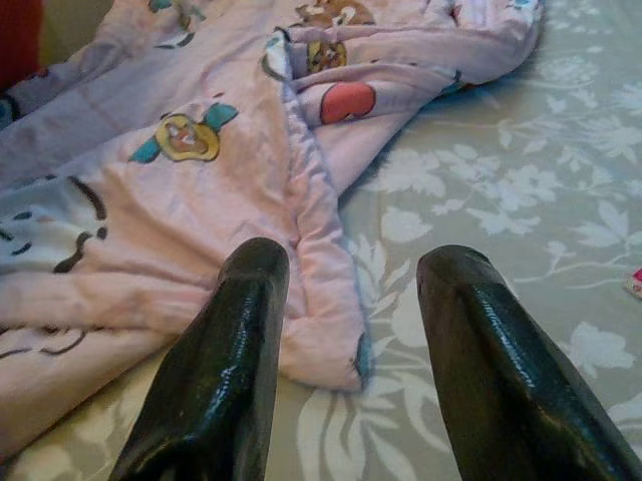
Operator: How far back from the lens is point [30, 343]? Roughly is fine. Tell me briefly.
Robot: Roughly 30 cm.
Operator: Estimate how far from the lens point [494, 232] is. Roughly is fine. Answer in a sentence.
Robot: It's 39 cm away.
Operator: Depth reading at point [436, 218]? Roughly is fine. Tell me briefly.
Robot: Approximately 41 cm.
